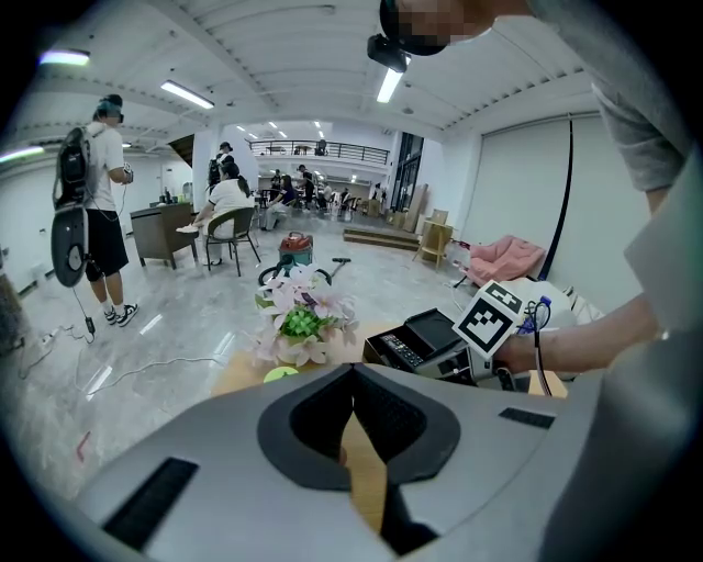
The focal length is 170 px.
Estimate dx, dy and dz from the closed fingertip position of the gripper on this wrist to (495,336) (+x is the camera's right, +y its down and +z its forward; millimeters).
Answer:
(160, 7, 41)

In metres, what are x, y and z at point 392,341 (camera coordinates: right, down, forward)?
(0.095, 0.129, 0.352)

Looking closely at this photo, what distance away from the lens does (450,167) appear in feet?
8.99

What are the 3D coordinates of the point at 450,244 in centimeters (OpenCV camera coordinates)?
(172.5, -68.3, 255.3)

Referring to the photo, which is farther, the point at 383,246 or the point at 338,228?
the point at 338,228

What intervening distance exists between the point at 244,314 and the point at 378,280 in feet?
4.50

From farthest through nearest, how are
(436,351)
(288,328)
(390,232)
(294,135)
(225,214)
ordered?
(294,135) → (390,232) → (225,214) → (436,351) → (288,328)

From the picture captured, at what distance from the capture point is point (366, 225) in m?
4.05

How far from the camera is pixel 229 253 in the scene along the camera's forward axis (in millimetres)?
2043

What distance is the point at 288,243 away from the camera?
1373mm

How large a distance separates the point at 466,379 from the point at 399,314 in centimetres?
118.0

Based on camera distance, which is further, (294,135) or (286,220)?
(294,135)

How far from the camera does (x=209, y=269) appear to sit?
1.53 meters

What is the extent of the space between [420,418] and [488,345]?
163 millimetres

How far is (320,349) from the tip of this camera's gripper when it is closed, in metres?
0.17

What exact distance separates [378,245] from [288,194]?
2.16 m

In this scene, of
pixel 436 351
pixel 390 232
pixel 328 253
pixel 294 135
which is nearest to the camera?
pixel 436 351

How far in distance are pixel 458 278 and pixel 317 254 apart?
7.203 feet

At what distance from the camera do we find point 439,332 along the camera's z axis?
0.39 metres

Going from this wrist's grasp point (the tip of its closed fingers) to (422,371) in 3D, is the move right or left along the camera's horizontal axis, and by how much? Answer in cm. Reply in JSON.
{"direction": "right", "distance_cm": 11.6}

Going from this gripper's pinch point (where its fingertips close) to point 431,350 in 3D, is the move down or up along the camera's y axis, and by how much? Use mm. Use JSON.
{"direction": "down", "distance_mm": 98}

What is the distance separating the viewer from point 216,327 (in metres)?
0.91

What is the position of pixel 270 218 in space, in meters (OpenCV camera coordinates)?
(-1.753, -1.442, 3.338)

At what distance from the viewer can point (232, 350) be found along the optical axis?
2.604 ft

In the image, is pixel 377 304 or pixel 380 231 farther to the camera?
pixel 380 231

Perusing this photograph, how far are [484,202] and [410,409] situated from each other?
11.129 ft

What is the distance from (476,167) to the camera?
2.21 meters
